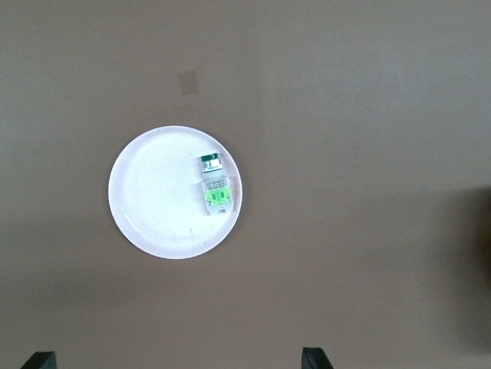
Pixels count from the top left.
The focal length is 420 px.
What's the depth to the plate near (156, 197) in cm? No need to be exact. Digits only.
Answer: 59
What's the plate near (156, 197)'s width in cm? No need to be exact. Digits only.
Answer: 19
